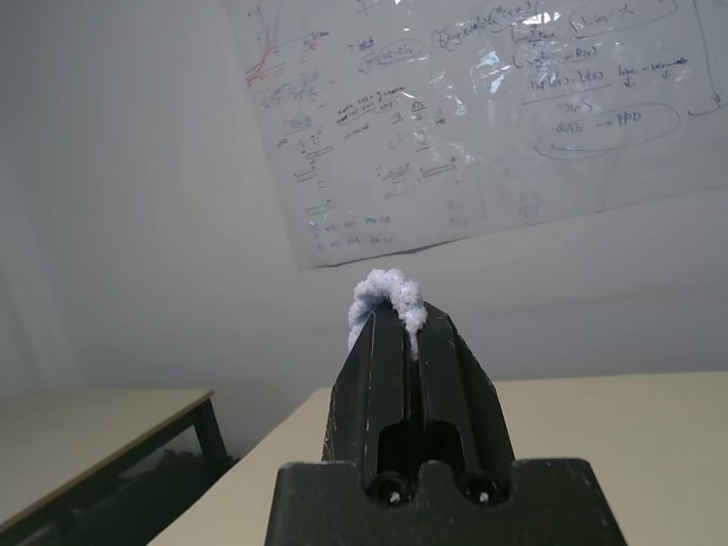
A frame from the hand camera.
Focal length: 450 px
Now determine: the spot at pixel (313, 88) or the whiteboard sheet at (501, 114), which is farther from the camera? The spot at pixel (313, 88) is further.
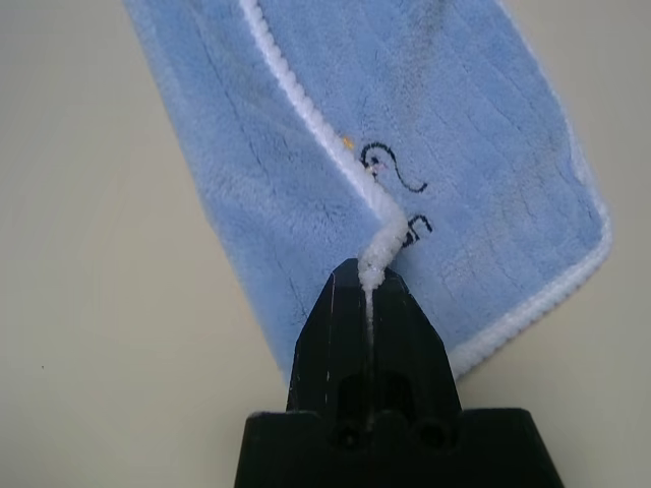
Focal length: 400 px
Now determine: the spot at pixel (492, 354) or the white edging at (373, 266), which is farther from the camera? The spot at pixel (492, 354) is further.
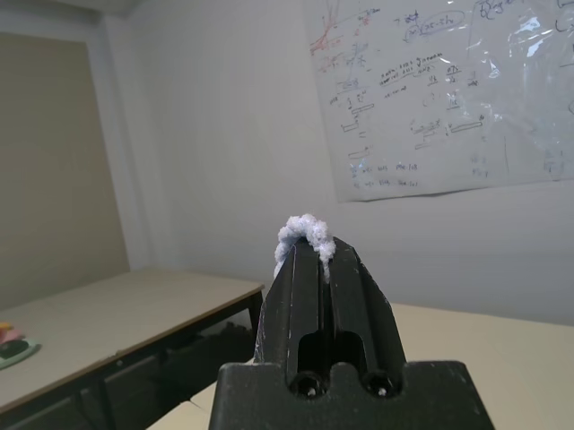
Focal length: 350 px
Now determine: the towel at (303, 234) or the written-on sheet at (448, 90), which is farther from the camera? The written-on sheet is further.
